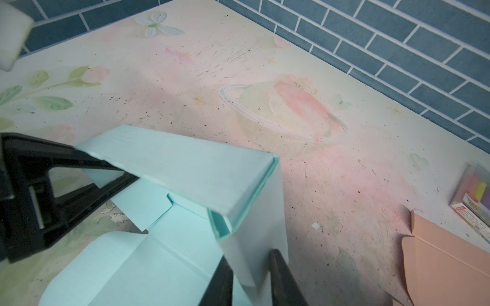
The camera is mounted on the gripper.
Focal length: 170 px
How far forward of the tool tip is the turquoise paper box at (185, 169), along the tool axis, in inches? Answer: 0.6 inches
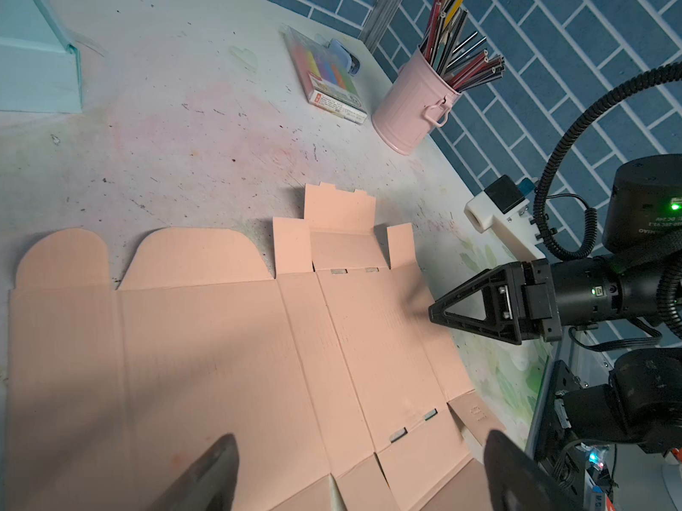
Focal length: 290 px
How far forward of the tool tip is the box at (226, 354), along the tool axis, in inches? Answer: 3.6 inches
